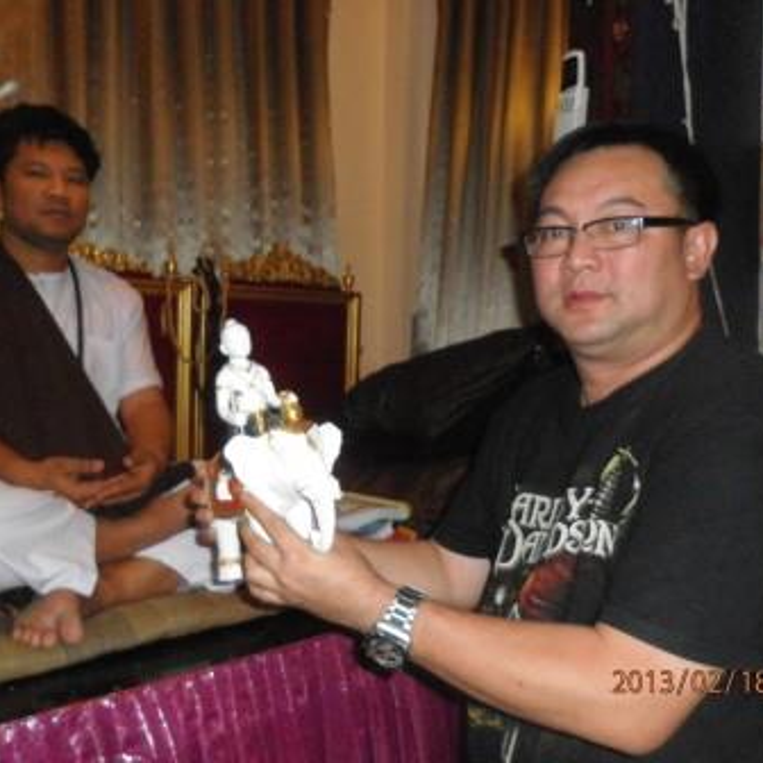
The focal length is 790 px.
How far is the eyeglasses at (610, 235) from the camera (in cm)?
84.8
